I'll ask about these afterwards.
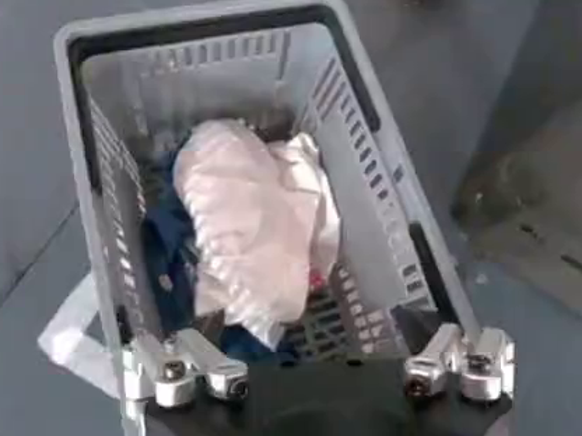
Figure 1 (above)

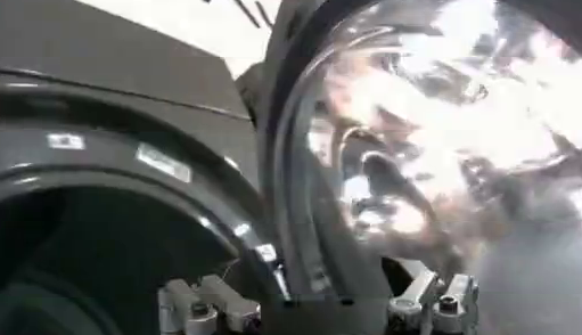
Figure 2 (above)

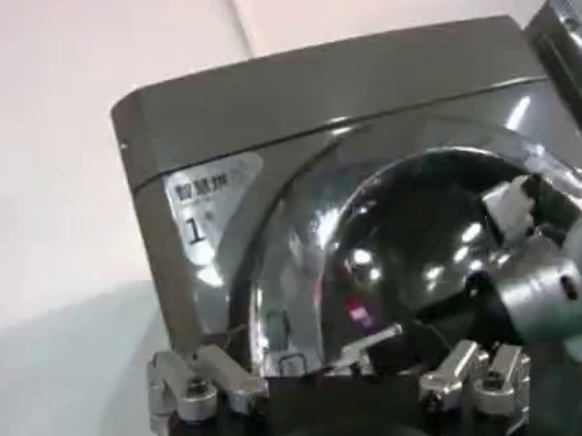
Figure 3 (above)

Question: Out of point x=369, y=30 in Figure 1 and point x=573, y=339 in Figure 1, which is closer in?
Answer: point x=573, y=339 in Figure 1

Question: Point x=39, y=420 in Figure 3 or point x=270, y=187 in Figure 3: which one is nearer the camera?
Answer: point x=270, y=187 in Figure 3

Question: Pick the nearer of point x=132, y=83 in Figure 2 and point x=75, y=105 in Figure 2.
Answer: point x=75, y=105 in Figure 2

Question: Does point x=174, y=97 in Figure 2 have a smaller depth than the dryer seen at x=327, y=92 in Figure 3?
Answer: yes

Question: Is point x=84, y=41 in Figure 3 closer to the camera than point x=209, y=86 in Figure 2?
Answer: no

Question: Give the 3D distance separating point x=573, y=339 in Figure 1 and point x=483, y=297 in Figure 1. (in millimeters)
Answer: 102 mm

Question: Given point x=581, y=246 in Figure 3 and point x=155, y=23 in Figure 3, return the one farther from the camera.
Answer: point x=155, y=23 in Figure 3

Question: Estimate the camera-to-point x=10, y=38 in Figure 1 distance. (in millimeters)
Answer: 524 mm

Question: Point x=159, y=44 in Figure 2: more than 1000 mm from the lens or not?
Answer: no

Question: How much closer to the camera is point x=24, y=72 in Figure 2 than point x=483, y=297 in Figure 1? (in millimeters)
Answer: 108 mm

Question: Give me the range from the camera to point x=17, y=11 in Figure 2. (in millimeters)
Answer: 409 mm

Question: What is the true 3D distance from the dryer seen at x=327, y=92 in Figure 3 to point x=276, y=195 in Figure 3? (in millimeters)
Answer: 181 mm

